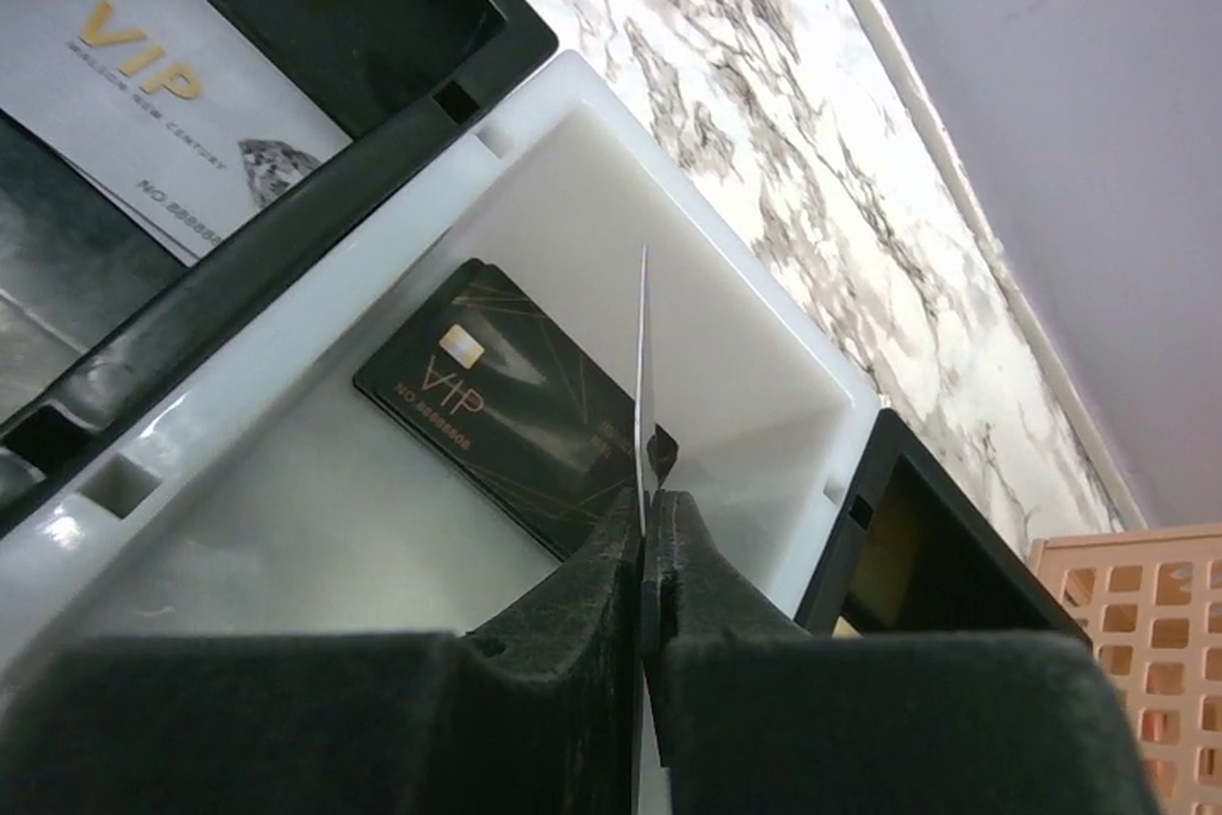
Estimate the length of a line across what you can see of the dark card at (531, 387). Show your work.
Real span ≈ 5.1 cm
Endpoints: (462, 466), (572, 341)
Span in the image = √((572 - 462)² + (466 - 341)²) = 167 px
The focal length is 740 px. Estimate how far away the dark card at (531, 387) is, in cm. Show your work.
Depth = focal length · real span / span in the image = 740 · 5.1 / 167 = 22.6 cm
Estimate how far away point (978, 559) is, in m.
0.222
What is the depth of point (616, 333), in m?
0.215
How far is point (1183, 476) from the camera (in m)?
0.446
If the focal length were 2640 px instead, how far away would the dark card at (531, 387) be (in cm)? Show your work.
Depth = focal length · real span / span in the image = 2640 · 5.1 / 167 = 80.6 cm
